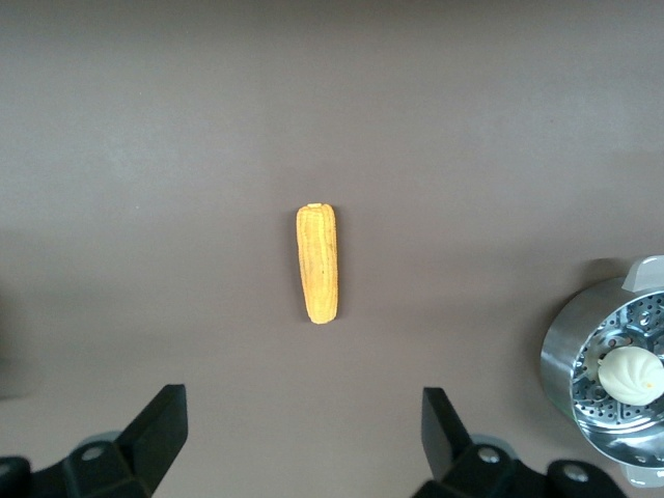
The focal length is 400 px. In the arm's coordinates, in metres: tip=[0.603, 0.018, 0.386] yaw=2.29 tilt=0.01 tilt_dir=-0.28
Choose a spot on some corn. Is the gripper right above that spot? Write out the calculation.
Corn: pixel (316, 227)
Spot straight below the gripper: (326, 264)
Gap right in the picture ~ -0.011 m
Gap up in the picture ~ 0.047 m
Picture right, in the arm's axes = (cos(yaw), sin(yaw)) = (cos(2.29), sin(2.29)) = (-0.659, 0.752)
Picture up, in the arm's axes = (-sin(yaw), cos(yaw)) = (-0.752, -0.659)
Move = gap right * picture right + gap up * picture up = -0.011 * (-0.659, 0.752) + 0.047 * (-0.752, -0.659) = (-0.028, -0.039) m
Goal = tip + move = (0.603, 0.018) + (-0.028, -0.039) = (0.575, -0.021) m
Distance to move = sqrt((-0.028)**2 + (-0.039)**2) = 0.048 m
Lined up (within 0.02 m)? 0.048 >= 0.02, so no
